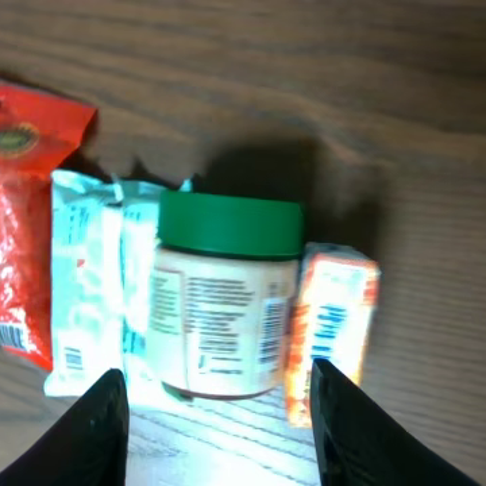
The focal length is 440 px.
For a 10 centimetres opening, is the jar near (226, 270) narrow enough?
yes
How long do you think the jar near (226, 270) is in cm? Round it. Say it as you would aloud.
eight centimetres
